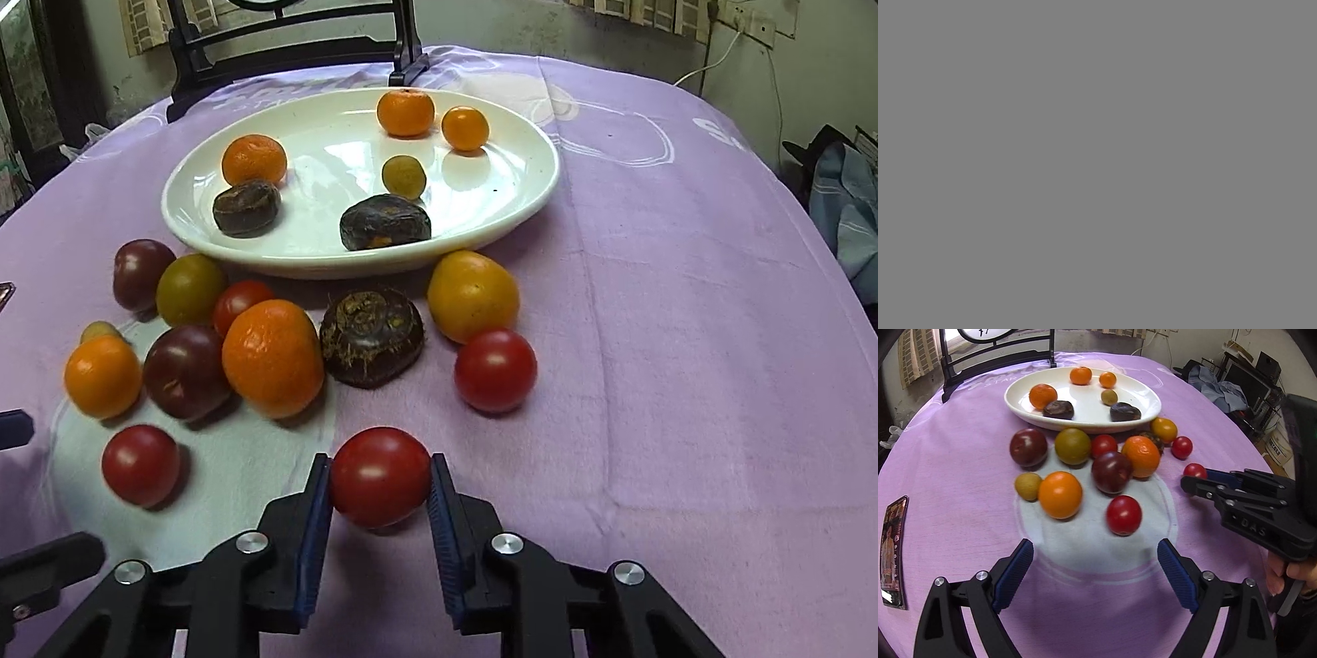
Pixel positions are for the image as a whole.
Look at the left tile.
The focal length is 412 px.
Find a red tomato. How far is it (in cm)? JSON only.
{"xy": [379, 476], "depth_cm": 10.8}
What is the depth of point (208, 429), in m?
0.157
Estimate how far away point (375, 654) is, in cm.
10.2
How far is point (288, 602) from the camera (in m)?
0.066
